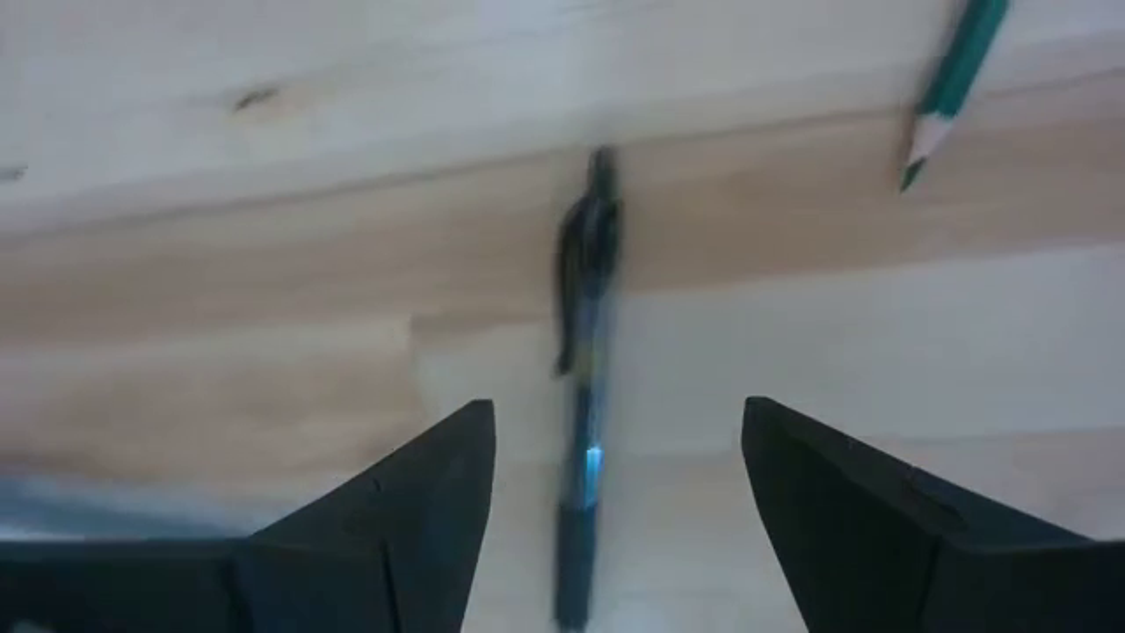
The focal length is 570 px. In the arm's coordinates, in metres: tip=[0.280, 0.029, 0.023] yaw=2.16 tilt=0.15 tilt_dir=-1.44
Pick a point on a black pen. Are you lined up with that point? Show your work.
Black pen: at (586, 380)
Going straight down, the gripper lands at: (624, 351)
Error right in the picture ~ -0.010 m
Error up in the picture ~ -0.008 m
Picture right, in the arm's axes = (cos(yaw), sin(yaw)) = (cos(2.16), sin(2.16)) = (-0.556, 0.831)
Picture up, in the arm's axes = (-sin(yaw), cos(yaw)) = (-0.831, -0.556)
Move = error right * picture right + error up * picture up = -0.010 * (-0.556, 0.831) + (-0.008) * (-0.831, -0.556) = (0.012, -0.004) m
Target = tip + move = (0.280, 0.029) + (0.012, -0.004) = (0.292, 0.025) m
Distance to move = sqrt(0.012**2 + (-0.004)**2) = 0.013 m
Lined up (within 0.02 m)? 0.013 < 0.02, so yes
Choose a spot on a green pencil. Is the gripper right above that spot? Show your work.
Green pencil: at (951, 87)
Going straight down, the gripper lands at: (624, 351)
Error right in the picture ~ 0.066 m
Error up in the picture ~ 0.062 m
Picture right, in the arm's axes = (cos(yaw), sin(yaw)) = (cos(2.16), sin(2.16)) = (-0.556, 0.831)
Picture up, in the arm's axes = (-sin(yaw), cos(yaw)) = (-0.831, -0.556)
Move = error right * picture right + error up * picture up = 0.066 * (-0.556, 0.831) + 0.062 * (-0.831, -0.556) = (-0.088, 0.020) m
Target = tip + move = (0.280, 0.029) + (-0.088, 0.020) = (0.192, 0.049) m
Distance to move = sqrt((-0.088)**2 + 0.020**2) = 0.090 m
Lined up (within 0.02 m)? 0.090 >= 0.02, so no
